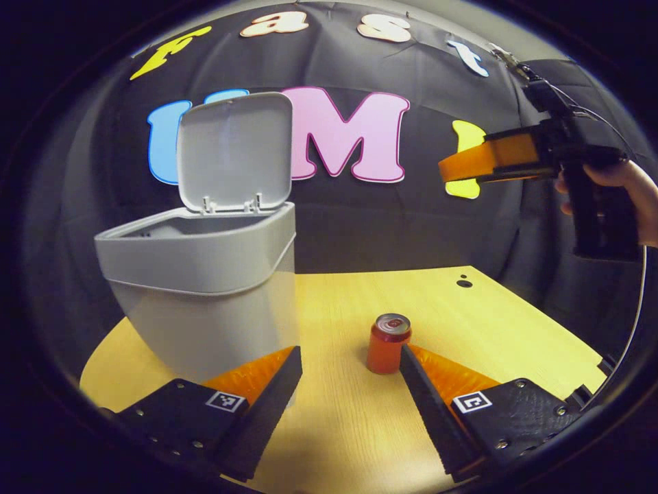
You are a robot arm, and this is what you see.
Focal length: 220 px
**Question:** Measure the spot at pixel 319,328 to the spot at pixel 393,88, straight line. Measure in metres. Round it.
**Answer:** Roughly 0.75 metres

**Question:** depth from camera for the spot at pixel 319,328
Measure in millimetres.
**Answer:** Roughly 448 millimetres

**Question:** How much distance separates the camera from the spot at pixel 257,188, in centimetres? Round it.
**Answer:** Roughly 30 centimetres

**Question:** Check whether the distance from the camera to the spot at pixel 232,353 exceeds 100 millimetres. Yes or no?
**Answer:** Yes

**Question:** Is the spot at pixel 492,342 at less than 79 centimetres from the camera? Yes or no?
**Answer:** Yes

